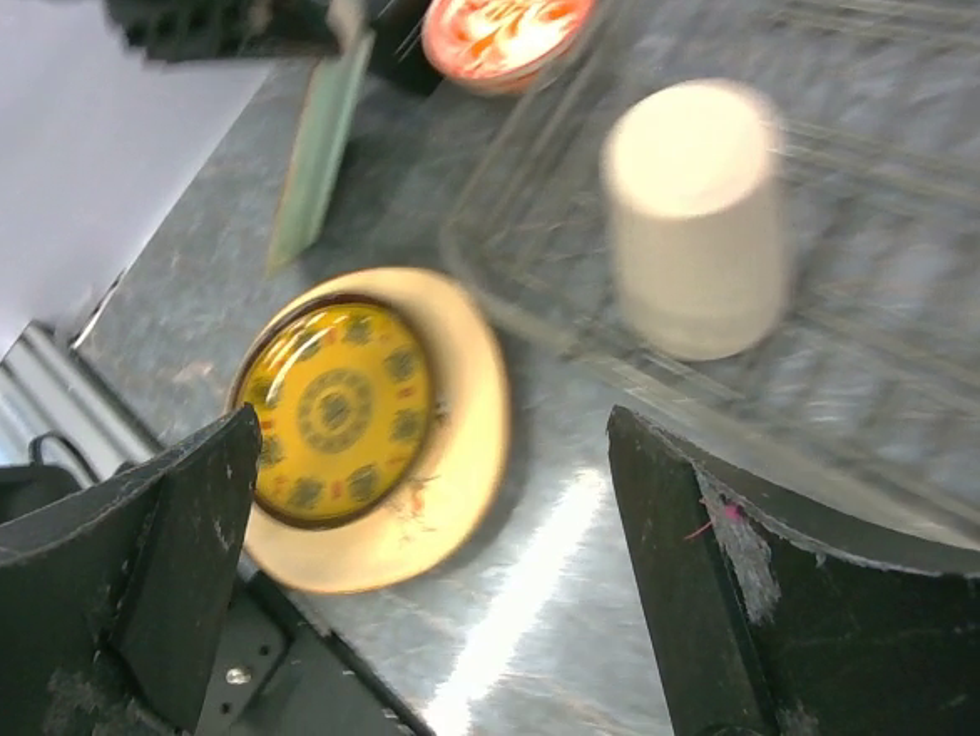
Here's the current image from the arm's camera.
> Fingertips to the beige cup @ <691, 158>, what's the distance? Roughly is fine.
Roughly 15cm.
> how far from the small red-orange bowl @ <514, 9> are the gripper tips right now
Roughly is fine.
It measures 41cm.
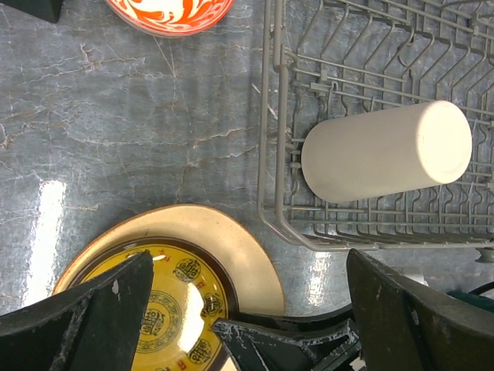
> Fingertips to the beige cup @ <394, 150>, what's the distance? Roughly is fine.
Roughly 16cm.
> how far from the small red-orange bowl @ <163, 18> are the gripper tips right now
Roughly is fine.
It measures 24cm.
